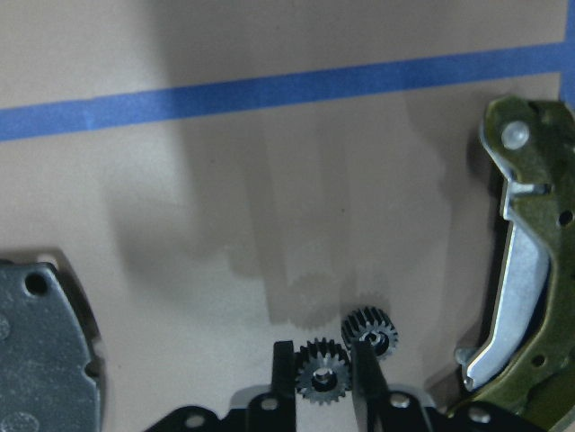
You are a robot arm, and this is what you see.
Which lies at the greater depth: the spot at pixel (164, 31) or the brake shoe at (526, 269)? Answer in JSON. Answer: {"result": "brake shoe at (526, 269)"}
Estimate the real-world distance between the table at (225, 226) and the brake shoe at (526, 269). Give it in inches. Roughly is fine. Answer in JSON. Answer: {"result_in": 5}
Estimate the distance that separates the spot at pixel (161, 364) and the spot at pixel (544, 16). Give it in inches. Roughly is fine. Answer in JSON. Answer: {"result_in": 8}
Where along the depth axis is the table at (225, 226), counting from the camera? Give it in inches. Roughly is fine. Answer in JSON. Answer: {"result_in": 6}
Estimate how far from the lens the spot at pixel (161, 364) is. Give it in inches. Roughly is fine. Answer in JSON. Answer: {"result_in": 7}
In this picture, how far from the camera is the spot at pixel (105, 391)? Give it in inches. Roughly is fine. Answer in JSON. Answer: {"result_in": 7}
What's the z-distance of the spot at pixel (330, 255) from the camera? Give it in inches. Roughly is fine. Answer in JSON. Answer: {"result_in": 7}
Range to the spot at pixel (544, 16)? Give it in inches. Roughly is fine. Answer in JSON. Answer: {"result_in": 6}
